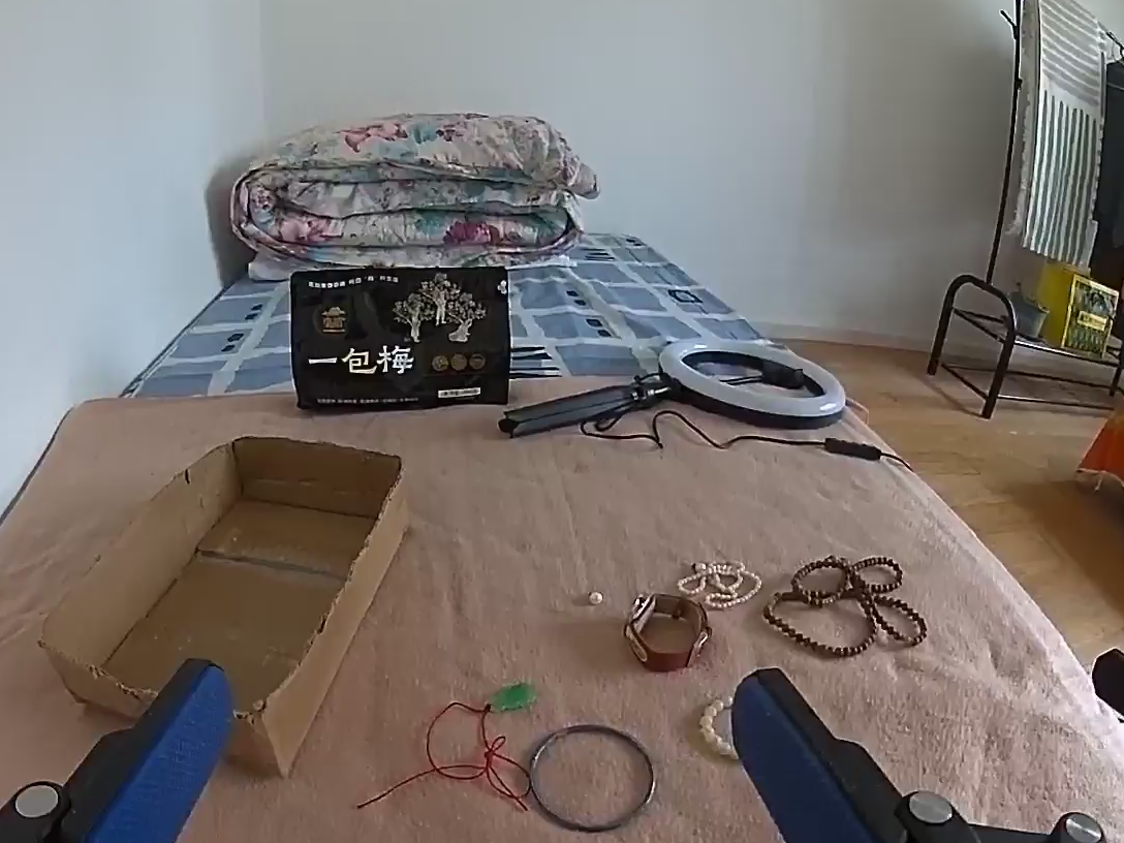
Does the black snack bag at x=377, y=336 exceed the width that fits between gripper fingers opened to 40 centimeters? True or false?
False.
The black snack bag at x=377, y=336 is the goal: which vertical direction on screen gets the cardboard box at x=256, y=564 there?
Up.
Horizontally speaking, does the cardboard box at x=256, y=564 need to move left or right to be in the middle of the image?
Right.
